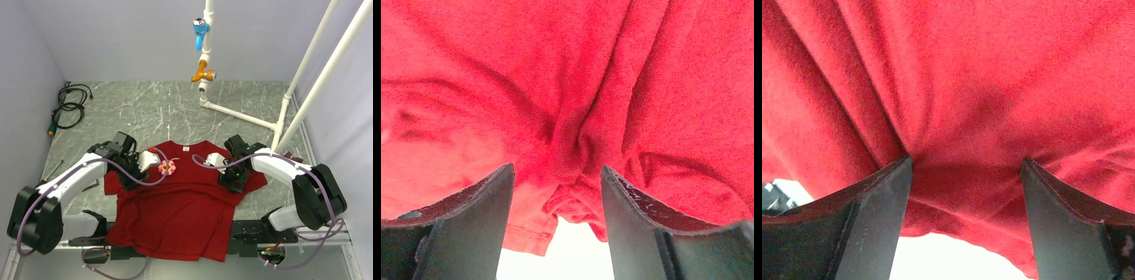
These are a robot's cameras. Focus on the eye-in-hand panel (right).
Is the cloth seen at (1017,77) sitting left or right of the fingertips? Right.
